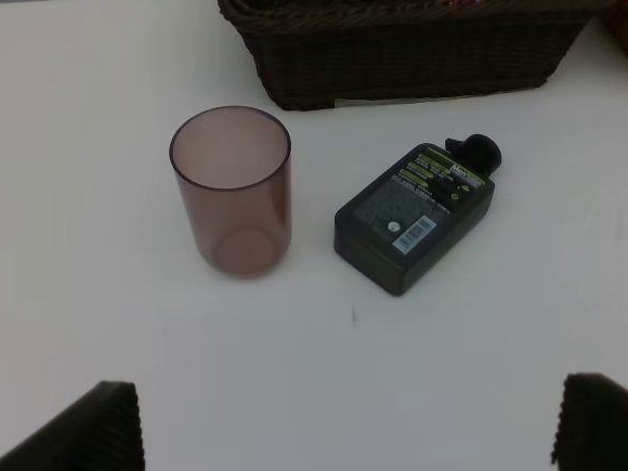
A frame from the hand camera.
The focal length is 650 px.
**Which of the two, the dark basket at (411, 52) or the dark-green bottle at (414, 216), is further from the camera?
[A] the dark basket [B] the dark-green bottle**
A

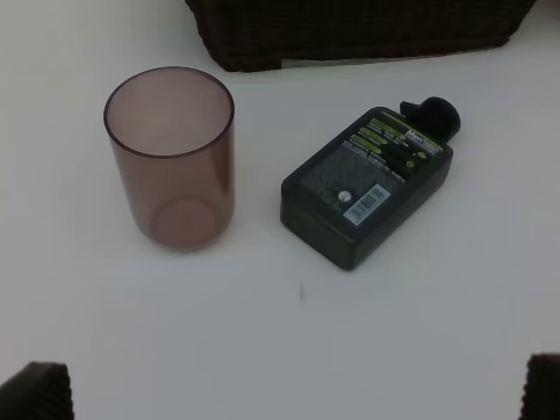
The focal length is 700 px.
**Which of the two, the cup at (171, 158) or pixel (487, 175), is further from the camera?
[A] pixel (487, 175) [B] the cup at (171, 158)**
A

